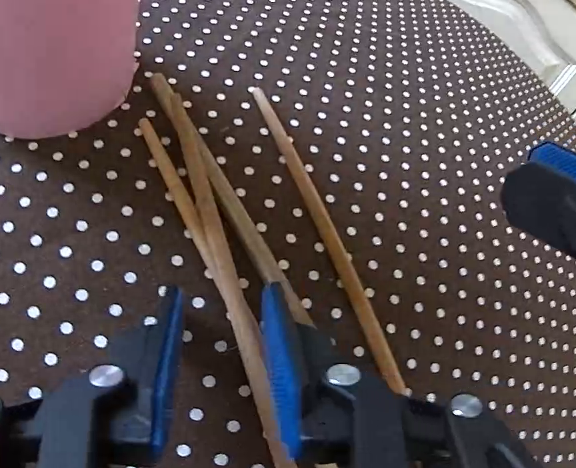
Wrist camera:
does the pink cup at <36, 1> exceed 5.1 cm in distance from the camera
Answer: Yep
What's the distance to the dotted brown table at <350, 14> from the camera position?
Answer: Approximately 25.2 cm
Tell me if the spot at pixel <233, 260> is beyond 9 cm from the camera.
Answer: Yep
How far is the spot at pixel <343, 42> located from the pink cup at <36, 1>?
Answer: Approximately 18.3 cm
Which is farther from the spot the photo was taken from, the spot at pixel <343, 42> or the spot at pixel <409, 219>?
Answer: The spot at pixel <343, 42>
